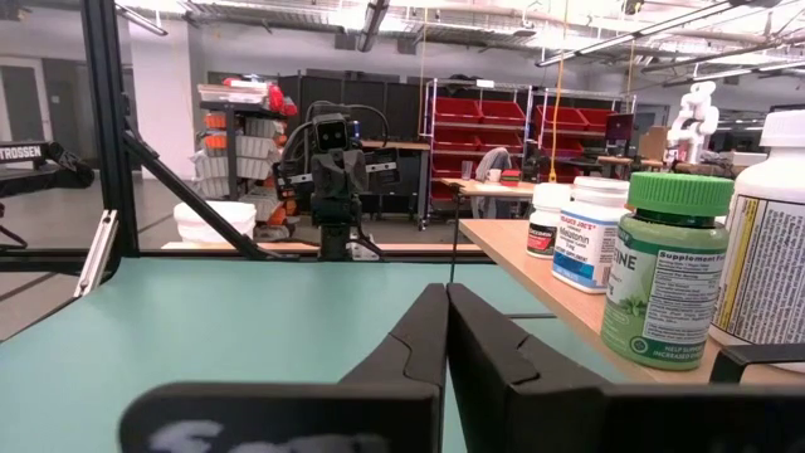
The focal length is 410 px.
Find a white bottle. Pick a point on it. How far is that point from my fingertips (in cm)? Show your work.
Where the fingertips would meet: at (444, 297), depth: about 10.9 cm
White bottle: at (591, 215), depth: about 29.6 cm
Forward = object depth - fingertip depth = 29.6 - 10.9 = 18.7 cm
Right of the fingertips: about 12.6 cm
Down from the fingertips: about -2.8 cm
Straight-line distance = sqrt(forward^2 + right^2 + down^2) = sqrt(18.7^2 + 12.6^2 + (-2.8)^2) = 22.7 cm
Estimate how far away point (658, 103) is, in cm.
489.3
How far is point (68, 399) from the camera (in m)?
0.370
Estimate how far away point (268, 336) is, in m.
0.505
